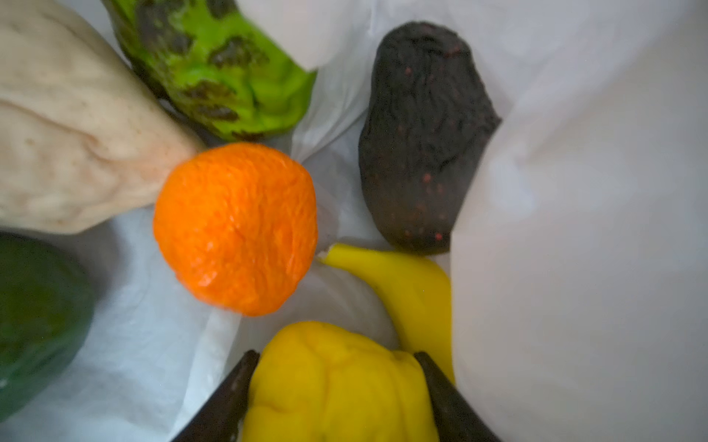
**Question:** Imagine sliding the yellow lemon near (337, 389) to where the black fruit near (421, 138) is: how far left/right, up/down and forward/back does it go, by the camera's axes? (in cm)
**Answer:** Right 3 cm, up 7 cm, forward 1 cm.

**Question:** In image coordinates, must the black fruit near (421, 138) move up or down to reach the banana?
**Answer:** Down.

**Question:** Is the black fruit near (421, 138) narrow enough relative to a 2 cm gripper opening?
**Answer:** Nope.

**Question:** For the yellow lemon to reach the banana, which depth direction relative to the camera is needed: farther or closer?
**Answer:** Farther.

